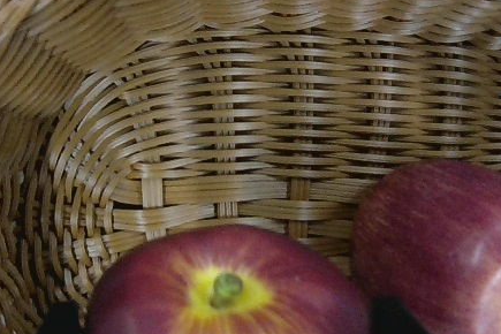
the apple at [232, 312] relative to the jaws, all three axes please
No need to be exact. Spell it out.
right zero centimetres; up two centimetres; back three centimetres
